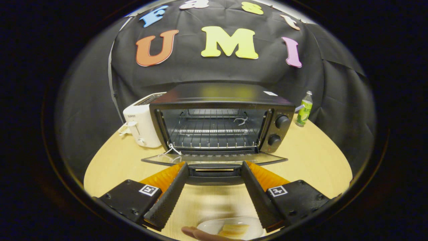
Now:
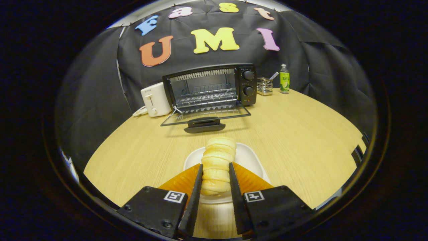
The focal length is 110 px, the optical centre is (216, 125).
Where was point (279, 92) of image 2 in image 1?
[295, 124]
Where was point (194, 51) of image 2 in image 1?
[202, 53]
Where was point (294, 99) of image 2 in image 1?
[310, 137]
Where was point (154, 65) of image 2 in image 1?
[150, 65]
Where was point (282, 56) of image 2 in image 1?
[301, 73]
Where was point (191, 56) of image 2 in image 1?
[196, 59]
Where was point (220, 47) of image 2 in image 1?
[235, 52]
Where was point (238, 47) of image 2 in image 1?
[256, 56]
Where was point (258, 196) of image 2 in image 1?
on the gripper
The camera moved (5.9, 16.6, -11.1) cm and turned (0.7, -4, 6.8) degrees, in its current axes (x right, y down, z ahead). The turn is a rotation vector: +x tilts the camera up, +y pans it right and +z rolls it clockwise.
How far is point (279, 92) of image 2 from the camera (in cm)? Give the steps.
In image 1: (295, 124)
Lens distortion: too large to triangulate
Estimated depth ≈ 54.0 cm
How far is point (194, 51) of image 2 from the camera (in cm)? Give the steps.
In image 1: (202, 53)
Lens distortion: too large to triangulate
Estimated depth ≈ 59.7 cm
